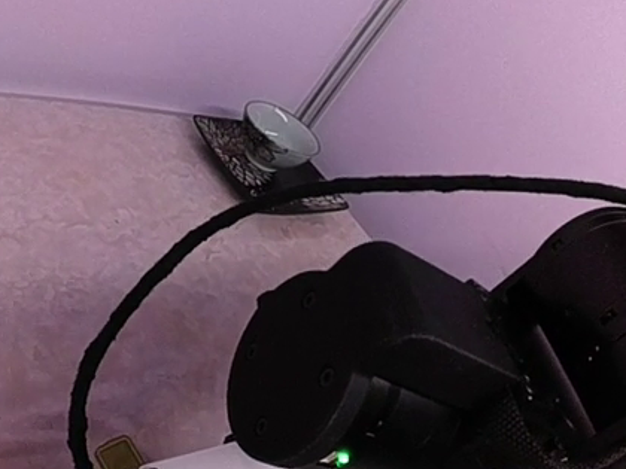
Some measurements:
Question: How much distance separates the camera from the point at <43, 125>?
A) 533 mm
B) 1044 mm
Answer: A

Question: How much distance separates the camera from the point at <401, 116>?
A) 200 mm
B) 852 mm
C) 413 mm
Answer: B

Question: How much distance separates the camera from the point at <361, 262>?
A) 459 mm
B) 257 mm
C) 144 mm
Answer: C

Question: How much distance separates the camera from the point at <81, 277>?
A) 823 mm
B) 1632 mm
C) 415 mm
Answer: C

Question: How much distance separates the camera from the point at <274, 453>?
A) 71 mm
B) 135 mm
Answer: B

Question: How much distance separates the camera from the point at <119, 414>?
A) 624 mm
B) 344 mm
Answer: B

